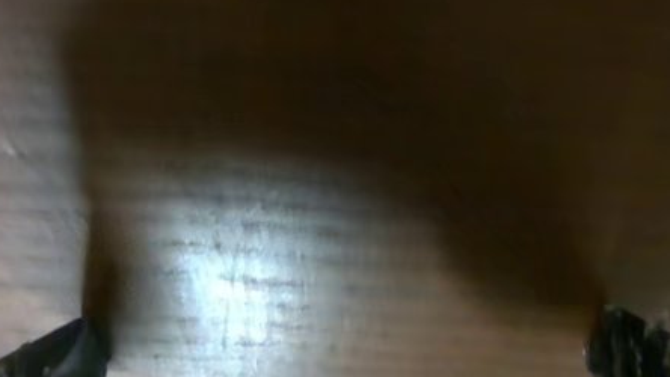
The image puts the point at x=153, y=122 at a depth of 77mm.
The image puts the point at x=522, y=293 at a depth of 92mm.
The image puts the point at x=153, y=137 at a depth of 78mm.
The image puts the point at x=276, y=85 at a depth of 75mm.
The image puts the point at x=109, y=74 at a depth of 74mm.
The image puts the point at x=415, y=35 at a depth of 72mm.
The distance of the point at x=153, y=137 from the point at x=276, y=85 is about 22mm.
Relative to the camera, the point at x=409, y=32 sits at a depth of 72mm.
